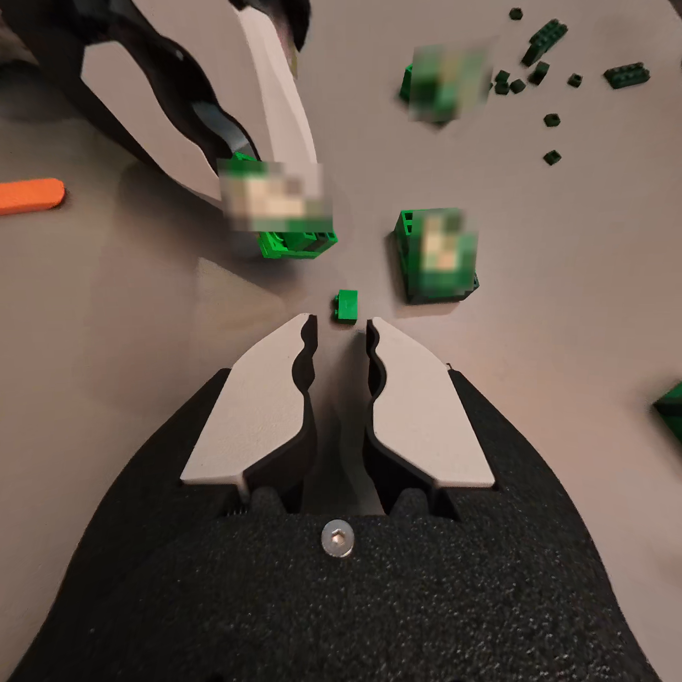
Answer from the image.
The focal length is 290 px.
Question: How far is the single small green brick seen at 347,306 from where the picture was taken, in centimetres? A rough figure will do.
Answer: About 15 cm

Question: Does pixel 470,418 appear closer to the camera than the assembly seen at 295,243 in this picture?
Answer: Yes

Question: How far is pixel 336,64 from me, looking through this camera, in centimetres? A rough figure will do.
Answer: About 20 cm

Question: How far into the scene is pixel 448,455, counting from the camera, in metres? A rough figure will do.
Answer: About 0.07 m

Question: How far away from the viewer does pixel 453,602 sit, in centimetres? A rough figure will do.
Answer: About 4 cm

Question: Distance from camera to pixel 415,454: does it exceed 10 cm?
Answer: No

